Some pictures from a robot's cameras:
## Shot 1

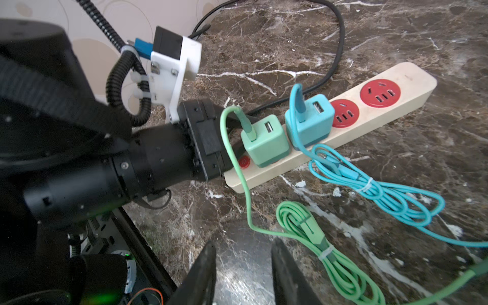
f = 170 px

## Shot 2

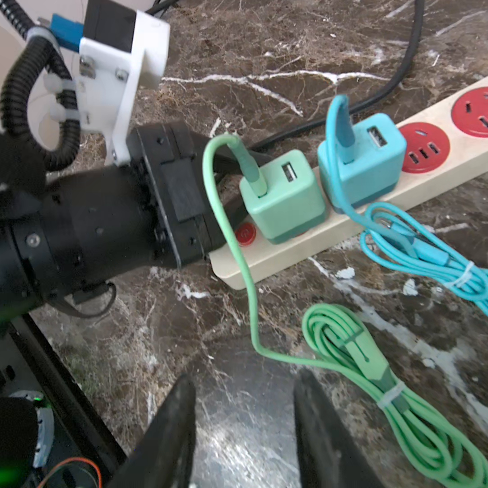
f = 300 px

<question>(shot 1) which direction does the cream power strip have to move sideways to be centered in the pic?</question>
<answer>left</answer>
